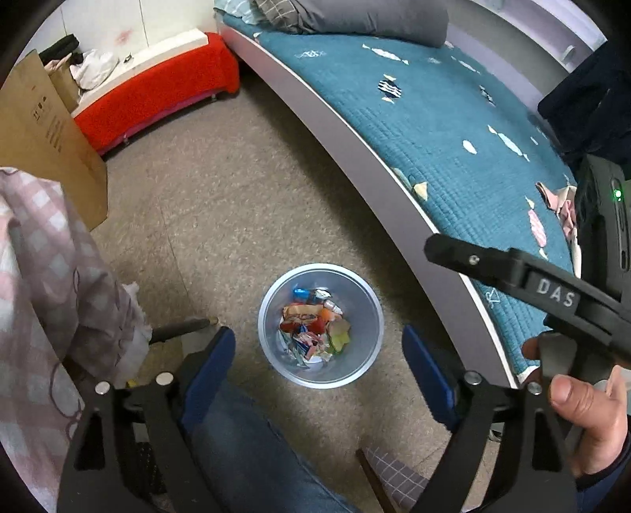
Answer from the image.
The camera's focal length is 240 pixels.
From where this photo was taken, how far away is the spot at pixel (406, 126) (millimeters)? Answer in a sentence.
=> In this image, the depth of the spot at pixel (406, 126) is roughly 432 mm.
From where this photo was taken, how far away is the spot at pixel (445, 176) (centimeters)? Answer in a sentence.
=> Along the camera's viewing axis, the spot at pixel (445, 176) is 39.6 cm out.
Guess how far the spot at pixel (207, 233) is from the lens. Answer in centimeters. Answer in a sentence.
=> The depth of the spot at pixel (207, 233) is 75.9 cm.
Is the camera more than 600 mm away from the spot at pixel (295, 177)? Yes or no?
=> Yes.
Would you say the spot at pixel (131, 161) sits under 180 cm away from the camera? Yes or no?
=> Yes.
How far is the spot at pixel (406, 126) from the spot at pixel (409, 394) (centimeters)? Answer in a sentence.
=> Between the spot at pixel (406, 126) and the spot at pixel (409, 394), the distance is 77.2 cm.
